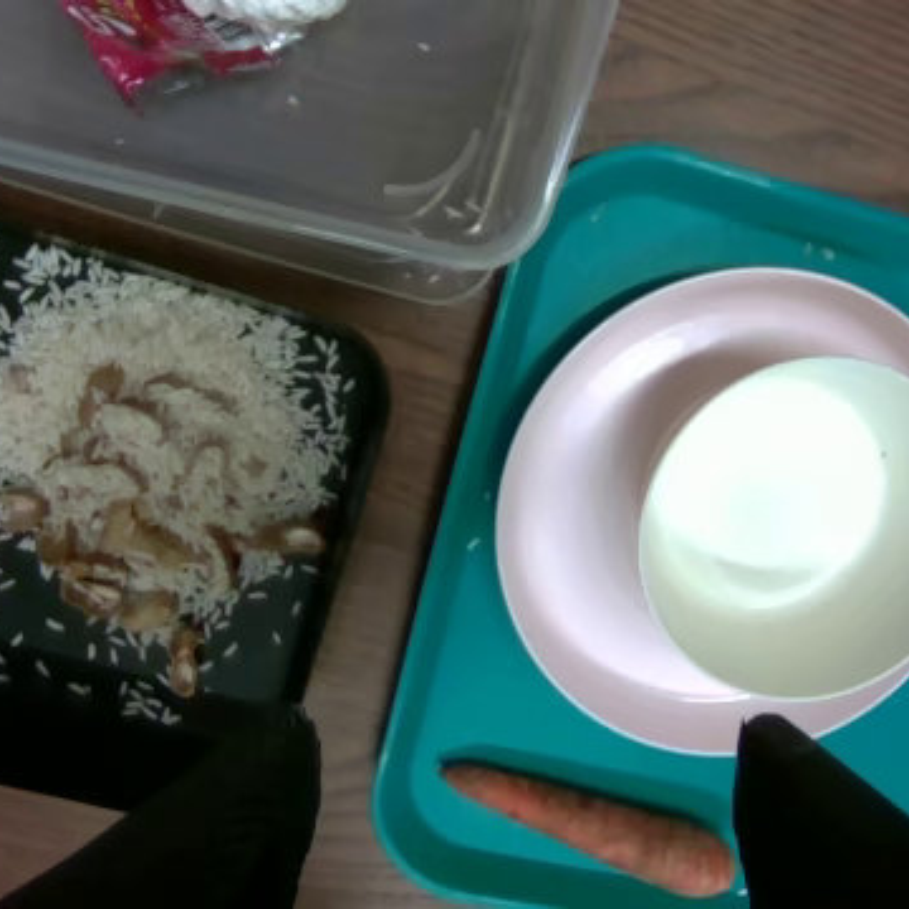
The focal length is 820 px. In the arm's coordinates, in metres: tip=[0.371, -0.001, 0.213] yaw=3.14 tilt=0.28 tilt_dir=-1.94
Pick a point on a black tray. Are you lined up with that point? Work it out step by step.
Black tray: at (31, 736)
Where the gripper would land: (467, 441)
Gap right in the image: about -0.168 m
Gap up in the image: about -0.115 m
Image right, in the arm's axes = (cos(yaw), sin(yaw)) = (cos(3.14), sin(3.14)) = (-1.000, 0.002)
Image up, in the arm's axes = (-sin(yaw), cos(yaw)) = (-0.002, -1.000)
Move = gap right * image right + gap up * image up = -0.168 * (-1.000, 0.002) + (-0.115) * (-0.002, -1.000) = (0.168, 0.115) m
Target = tip + move = (0.371, -0.001) + (0.168, 0.115) = (0.539, 0.114) m
Distance to move = sqrt(0.168^2 + 0.115^2) = 0.204 m
Lined up (within 0.02 m)? 0.204 >= 0.02, so no
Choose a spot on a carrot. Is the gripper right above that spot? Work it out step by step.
Carrot: at (660, 847)
Where the gripper would land: (467, 441)
Gap right in the image: about 0.075 m
Gap up in the image: about -0.164 m
Image right, in the arm's axes = (cos(yaw), sin(yaw)) = (cos(3.14), sin(3.14)) = (-1.000, 0.002)
Image up, in the arm's axes = (-sin(yaw), cos(yaw)) = (-0.002, -1.000)
Move = gap right * image right + gap up * image up = 0.075 * (-1.000, 0.002) + (-0.164) * (-0.002, -1.000) = (-0.075, 0.164) m
Target = tip + move = (0.371, -0.001) + (-0.075, 0.164) = (0.296, 0.163) m
Distance to move = sqrt((-0.075)^2 + 0.164^2) = 0.180 m
Lined up (within 0.02 m)? 0.180 >= 0.02, so no
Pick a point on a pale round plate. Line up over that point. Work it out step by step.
Pale round plate: at (725, 324)
Where the gripper would land: (467, 441)
Gap right in the image: about 0.092 m
Gap up in the image: about 0.042 m
Image right, in the arm's axes = (cos(yaw), sin(yaw)) = (cos(3.14), sin(3.14)) = (-1.000, 0.002)
Image up, in the arm's axes = (-sin(yaw), cos(yaw)) = (-0.002, -1.000)
Move = gap right * image right + gap up * image up = 0.092 * (-1.000, 0.002) + 0.042 * (-0.002, -1.000) = (-0.092, -0.042) m
Target = tip + move = (0.371, -0.001) + (-0.092, -0.042) = (0.279, -0.043) m
Distance to move = sqrt((-0.092)^2 + (-0.042)^2) = 0.101 m
Lined up to begin with (within 0.02 m)? 0.101 >= 0.02, so no
